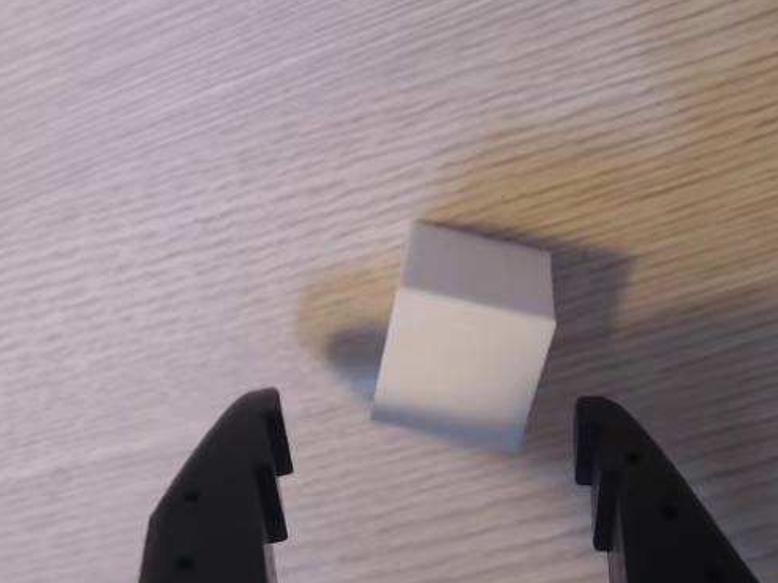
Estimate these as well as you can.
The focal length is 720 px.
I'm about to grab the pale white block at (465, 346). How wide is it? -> 2.5 cm
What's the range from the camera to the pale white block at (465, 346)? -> 11.2 cm
